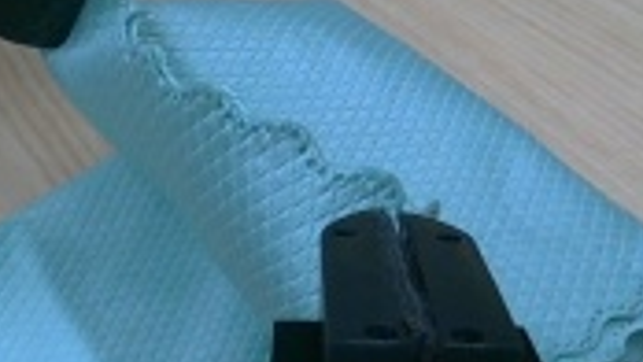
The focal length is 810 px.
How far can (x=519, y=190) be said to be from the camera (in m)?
0.151

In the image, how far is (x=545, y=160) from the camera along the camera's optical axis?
0.161 m

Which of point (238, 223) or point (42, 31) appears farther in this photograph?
point (42, 31)

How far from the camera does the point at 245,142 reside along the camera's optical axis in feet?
0.385

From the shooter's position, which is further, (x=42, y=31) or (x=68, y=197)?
(x=68, y=197)

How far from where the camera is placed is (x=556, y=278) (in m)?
0.139

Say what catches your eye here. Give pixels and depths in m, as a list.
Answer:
- cloth [282, 164]: 0.116 m

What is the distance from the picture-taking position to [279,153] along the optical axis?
11.6cm

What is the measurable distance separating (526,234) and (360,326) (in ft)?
0.246

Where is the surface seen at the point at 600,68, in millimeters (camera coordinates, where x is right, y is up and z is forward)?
(74, 30, 217)

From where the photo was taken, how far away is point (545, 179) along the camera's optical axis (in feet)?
0.508

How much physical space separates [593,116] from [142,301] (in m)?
0.121

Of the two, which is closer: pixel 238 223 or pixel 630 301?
pixel 238 223

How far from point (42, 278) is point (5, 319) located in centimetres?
1.2

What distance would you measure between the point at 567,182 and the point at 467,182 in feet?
0.070

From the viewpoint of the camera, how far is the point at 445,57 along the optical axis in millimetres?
225

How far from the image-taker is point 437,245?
0.093 m

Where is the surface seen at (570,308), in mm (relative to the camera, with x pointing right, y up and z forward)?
(43, -22, 136)
